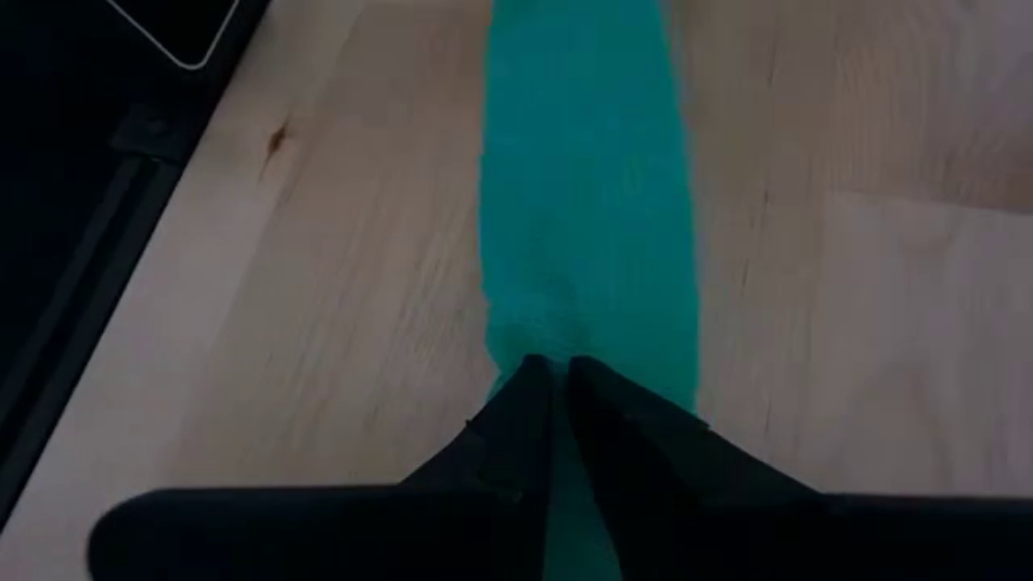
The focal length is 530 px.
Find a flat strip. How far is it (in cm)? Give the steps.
Location: (591, 333)
Opposite edges: (481, 204), (690, 204)
Apparent span = 690 - 481 = 209 px
Real span ≈ 4.2 cm
Distance = focal length · real span / apparent span = 530 · 4.2 / 209 = 10.7 cm
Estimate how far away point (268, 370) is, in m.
0.101
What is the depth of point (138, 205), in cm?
11.7
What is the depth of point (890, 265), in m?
0.093
